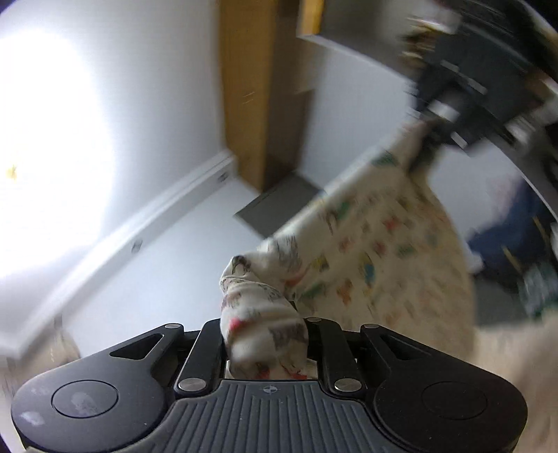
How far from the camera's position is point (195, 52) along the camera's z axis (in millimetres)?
1309

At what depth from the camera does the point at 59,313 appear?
1746mm

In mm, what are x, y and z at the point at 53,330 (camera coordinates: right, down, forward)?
(-2056, 759, 1739)

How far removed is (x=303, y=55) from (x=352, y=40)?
485 millimetres

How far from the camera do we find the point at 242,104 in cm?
174.9

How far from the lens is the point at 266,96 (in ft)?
5.04

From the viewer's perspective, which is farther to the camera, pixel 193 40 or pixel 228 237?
pixel 228 237

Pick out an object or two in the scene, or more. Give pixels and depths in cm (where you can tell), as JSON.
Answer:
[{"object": "wooden beam", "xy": [243, 93], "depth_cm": 164.9}, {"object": "fleece blanket", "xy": [515, 365]}, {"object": "printed garment", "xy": [377, 264]}]

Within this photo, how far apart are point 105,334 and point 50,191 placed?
1.32m

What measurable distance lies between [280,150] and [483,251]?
69.54 inches

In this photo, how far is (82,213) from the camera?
1551 mm

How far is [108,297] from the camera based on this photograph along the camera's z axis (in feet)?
6.69

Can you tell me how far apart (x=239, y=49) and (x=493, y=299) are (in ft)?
7.87

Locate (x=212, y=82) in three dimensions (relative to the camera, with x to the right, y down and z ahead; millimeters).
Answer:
(-443, -1245, 1633)

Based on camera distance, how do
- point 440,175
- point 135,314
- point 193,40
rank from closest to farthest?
point 193,40 → point 440,175 → point 135,314

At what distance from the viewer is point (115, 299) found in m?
2.04

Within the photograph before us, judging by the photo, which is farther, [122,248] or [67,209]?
[122,248]

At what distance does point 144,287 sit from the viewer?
209.6 cm
